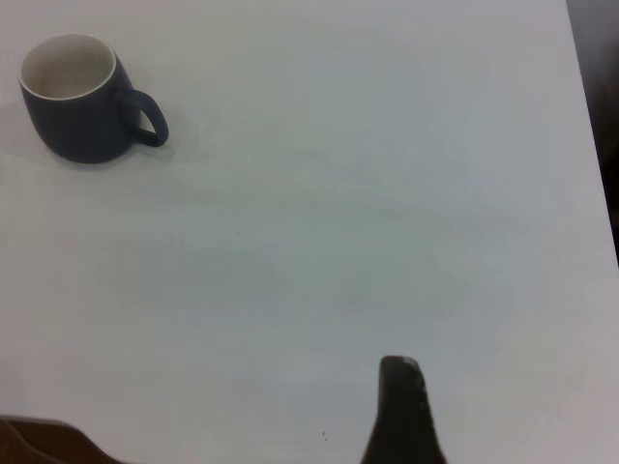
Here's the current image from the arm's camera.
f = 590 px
Give me the direct distance from the point at column 185, row 323 to the grey cup located at column 82, row 101. Give it in inches.
7.8 inches.
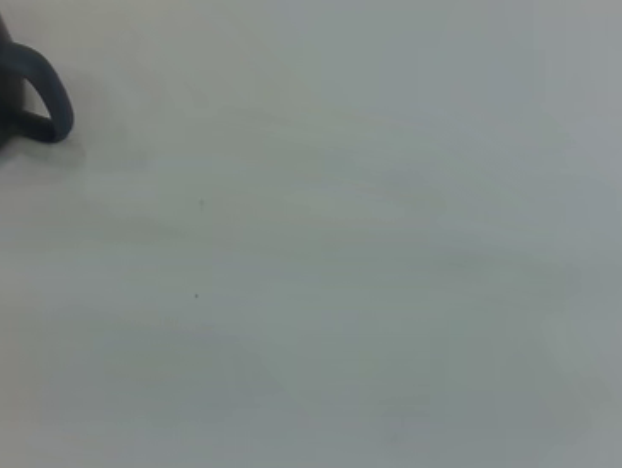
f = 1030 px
Give me the direct distance from the point at column 468, row 227 to the point at column 216, row 222. Give it in inches.
5.3 inches.
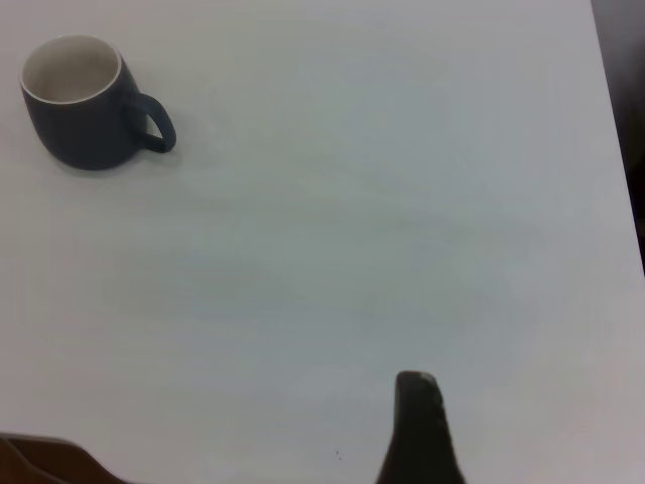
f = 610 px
Give me the direct distance from the grey cup located at column 86, row 100 to the point at column 364, row 317. Give it in inches.
10.9 inches.
